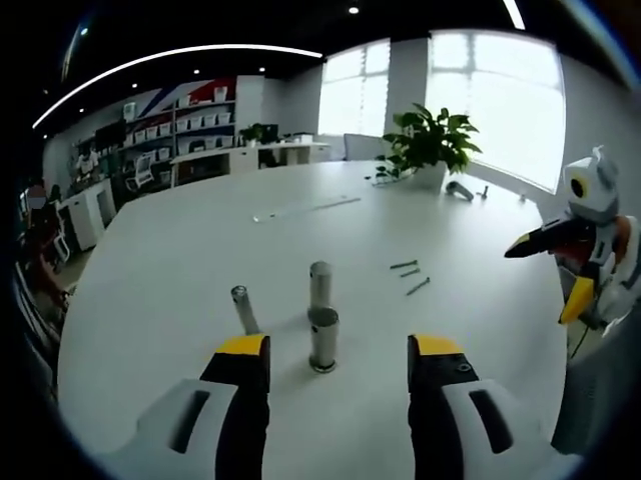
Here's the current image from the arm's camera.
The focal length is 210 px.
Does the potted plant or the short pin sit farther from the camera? potted plant
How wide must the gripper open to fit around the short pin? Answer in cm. 1.8
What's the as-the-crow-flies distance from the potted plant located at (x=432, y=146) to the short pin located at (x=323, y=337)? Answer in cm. 81.1
